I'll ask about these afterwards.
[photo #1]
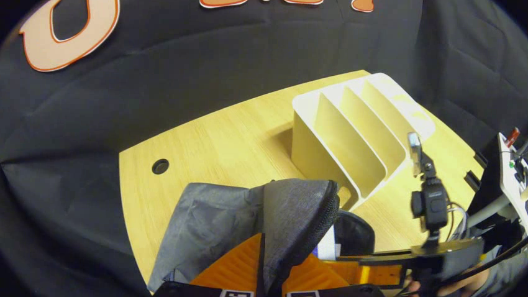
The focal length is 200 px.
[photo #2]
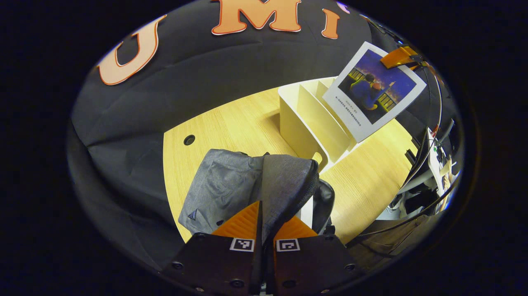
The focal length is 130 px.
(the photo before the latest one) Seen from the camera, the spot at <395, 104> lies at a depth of 0.42 meters.
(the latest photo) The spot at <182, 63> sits 0.30 meters from the camera.
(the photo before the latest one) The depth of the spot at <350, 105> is 0.44 meters.
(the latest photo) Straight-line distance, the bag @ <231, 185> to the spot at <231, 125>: 0.29 meters.
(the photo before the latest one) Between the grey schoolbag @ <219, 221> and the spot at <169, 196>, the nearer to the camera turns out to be the grey schoolbag @ <219, 221>.
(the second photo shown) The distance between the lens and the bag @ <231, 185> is 0.33 meters.
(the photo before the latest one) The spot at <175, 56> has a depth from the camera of 0.43 meters.
